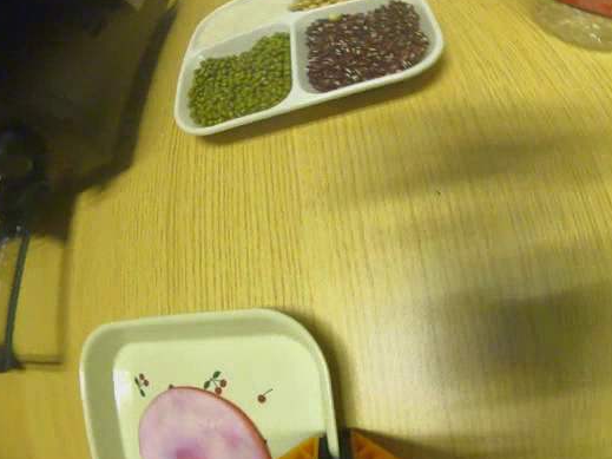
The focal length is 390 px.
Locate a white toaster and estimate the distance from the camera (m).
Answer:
No white toaster in this image.
Locate the square plate and estimate the distance from the camera (m).
Answer:
[281, 365], 0.146 meters
